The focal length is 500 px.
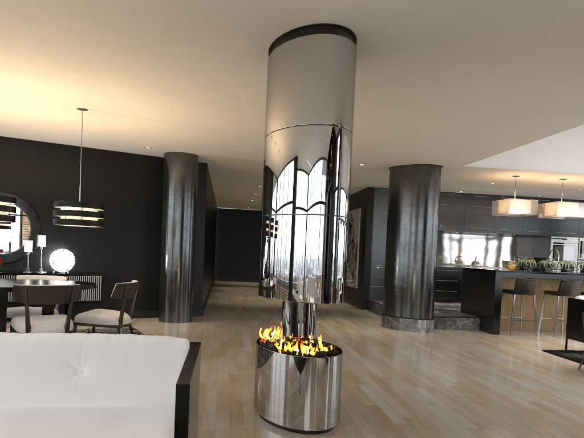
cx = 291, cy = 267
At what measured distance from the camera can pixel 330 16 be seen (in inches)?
126

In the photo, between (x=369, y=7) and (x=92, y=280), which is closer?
(x=369, y=7)

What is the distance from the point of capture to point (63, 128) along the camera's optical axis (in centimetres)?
667

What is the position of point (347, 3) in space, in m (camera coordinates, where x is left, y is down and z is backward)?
(-0.33, -1.58, -3.03)

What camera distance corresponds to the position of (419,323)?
324 inches

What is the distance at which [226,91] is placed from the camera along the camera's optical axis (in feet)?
15.8

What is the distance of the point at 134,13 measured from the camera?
3282mm

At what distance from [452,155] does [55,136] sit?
18.9 ft

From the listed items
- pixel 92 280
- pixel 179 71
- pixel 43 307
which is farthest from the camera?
pixel 92 280

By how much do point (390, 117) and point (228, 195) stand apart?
9190mm

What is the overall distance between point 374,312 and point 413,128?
5496 millimetres

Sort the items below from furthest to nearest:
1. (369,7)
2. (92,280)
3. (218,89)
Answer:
(92,280) > (218,89) > (369,7)

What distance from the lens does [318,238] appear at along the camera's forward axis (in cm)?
334

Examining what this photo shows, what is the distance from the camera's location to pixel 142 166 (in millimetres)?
8383

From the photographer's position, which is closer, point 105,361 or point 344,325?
point 105,361

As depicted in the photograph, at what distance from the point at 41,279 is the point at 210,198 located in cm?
570

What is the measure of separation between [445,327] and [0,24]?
294 inches

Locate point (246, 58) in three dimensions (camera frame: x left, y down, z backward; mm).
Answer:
(362, -1645, -3966)

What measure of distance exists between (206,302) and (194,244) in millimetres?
2672

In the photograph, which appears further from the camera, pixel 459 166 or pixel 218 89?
pixel 459 166

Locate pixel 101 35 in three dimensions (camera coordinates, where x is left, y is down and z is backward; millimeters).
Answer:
(1379, -1678, -3639)

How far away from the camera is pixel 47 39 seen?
376 centimetres

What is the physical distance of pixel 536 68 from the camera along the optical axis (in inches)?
154
